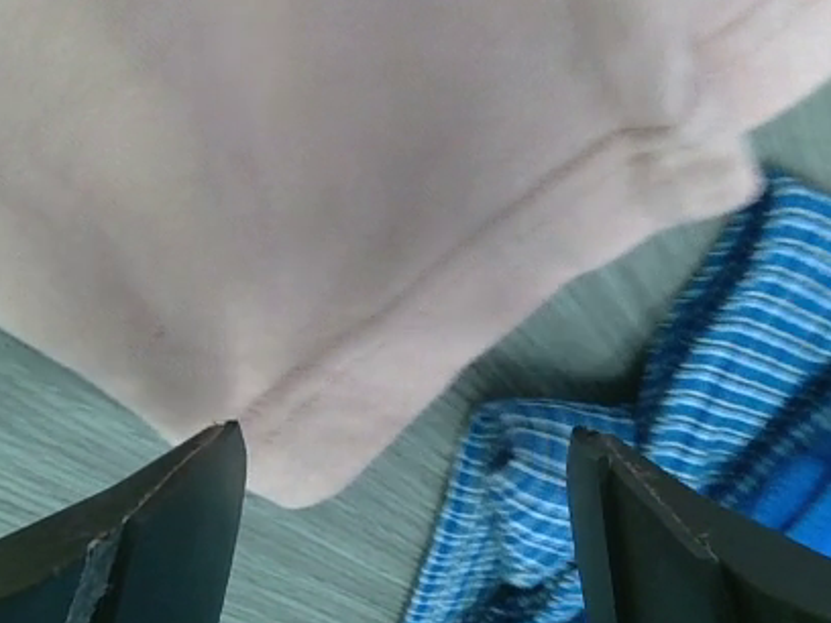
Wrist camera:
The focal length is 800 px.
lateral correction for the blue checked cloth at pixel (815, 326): right
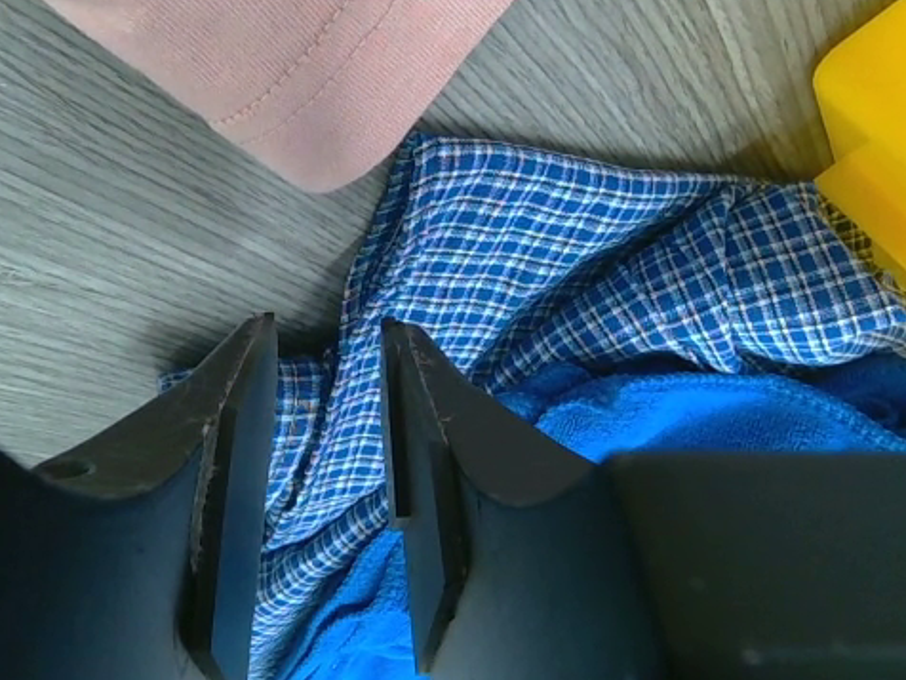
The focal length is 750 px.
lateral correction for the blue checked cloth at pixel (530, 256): right
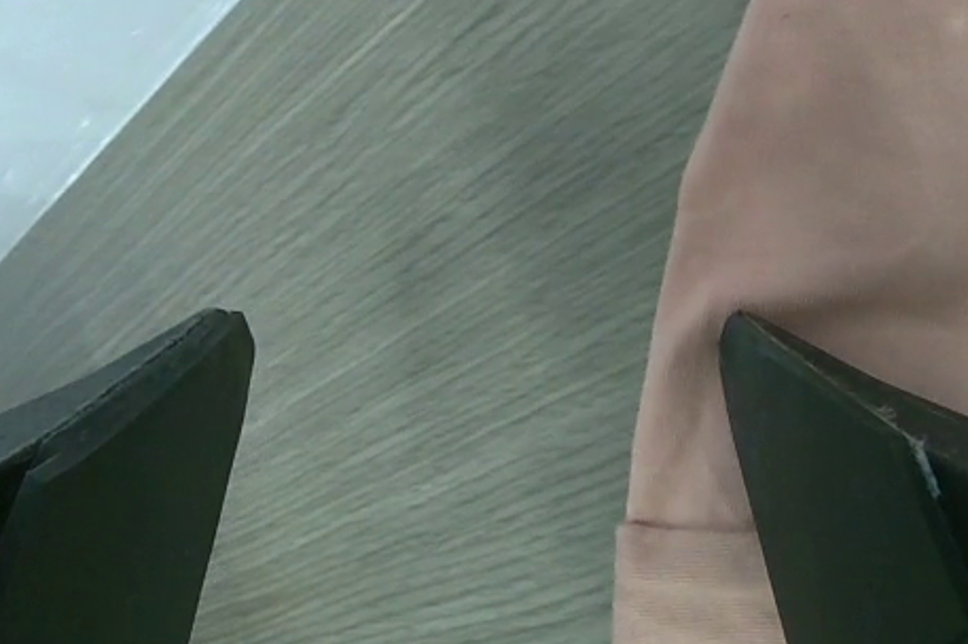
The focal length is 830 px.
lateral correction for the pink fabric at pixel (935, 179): right
